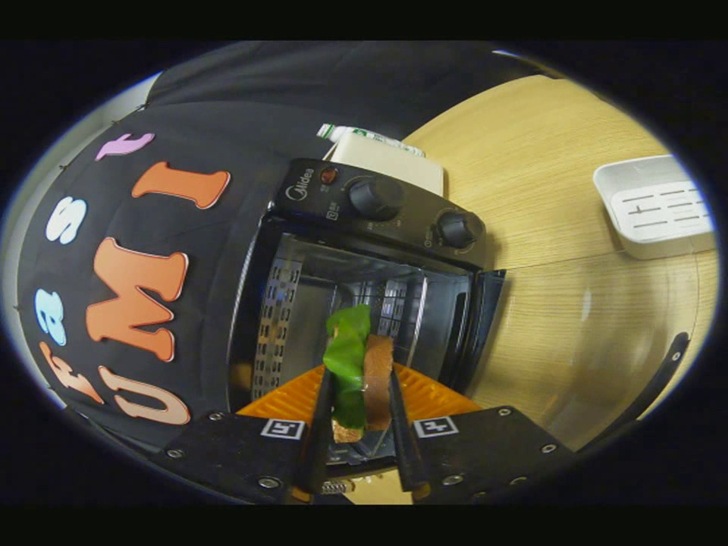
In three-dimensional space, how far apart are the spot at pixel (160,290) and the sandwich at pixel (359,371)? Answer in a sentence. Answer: The spot at pixel (160,290) and the sandwich at pixel (359,371) sit about 59.6 centimetres from each other.
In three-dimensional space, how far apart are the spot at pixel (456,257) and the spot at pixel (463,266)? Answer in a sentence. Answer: The spot at pixel (456,257) and the spot at pixel (463,266) sit about 1.4 centimetres from each other.
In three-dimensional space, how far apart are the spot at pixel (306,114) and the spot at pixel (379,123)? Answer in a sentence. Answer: The spot at pixel (306,114) and the spot at pixel (379,123) sit about 25.0 centimetres from each other.
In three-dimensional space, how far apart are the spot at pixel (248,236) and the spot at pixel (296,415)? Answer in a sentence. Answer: The spot at pixel (248,236) and the spot at pixel (296,415) sit about 57.4 centimetres from each other.
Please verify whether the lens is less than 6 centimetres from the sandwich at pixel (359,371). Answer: no
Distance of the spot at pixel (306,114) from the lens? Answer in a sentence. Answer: From where the picture was taken, the spot at pixel (306,114) is about 62.5 centimetres away.
